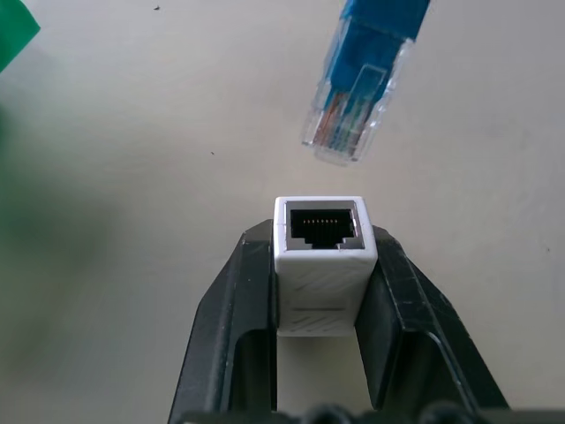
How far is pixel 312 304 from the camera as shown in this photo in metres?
0.08

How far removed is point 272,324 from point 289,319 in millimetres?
22

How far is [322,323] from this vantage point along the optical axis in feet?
0.28

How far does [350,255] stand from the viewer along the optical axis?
0.233 ft

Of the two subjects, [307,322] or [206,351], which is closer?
[206,351]

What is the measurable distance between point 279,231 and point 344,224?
0.02 metres

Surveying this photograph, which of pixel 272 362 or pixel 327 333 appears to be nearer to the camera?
pixel 272 362

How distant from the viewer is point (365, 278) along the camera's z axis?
75 millimetres

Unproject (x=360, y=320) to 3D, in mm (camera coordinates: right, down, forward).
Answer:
(18, 25, 81)

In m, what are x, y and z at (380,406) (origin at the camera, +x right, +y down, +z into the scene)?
(0.020, 0.039, 0.069)

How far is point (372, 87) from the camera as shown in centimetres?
7.1

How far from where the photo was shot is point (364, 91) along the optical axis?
0.235 feet

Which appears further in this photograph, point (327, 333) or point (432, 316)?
point (327, 333)

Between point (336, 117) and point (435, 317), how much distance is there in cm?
4.6

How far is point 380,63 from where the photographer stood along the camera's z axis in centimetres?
6.8

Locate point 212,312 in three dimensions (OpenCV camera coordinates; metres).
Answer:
(-0.013, 0.018, 0.064)

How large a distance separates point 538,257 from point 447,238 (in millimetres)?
30

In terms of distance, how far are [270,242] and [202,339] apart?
2.5 centimetres

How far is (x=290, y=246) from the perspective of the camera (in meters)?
0.07

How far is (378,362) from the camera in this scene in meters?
0.07
